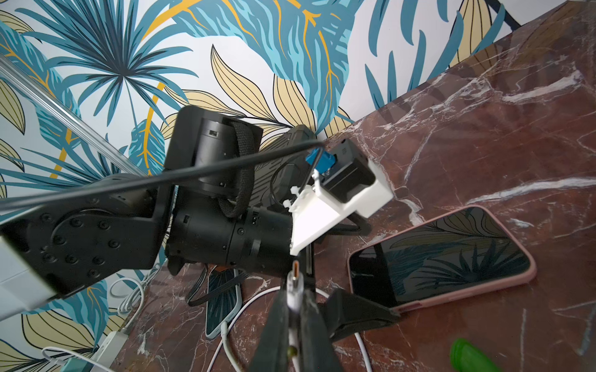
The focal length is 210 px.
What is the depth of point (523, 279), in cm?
15.7
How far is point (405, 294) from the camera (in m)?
0.198
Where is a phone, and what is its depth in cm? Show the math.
Position in the image: (456, 257)
Endpoints: (429, 221), (449, 301)
Size in the image = √((449 - 429)² + (301 - 221)²) = 82 px
Real size ≈ 7.7 cm
Depth = focal length × real size / size in the image = 210 × 7.7 / 82 = 19.7 cm
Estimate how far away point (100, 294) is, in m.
0.632
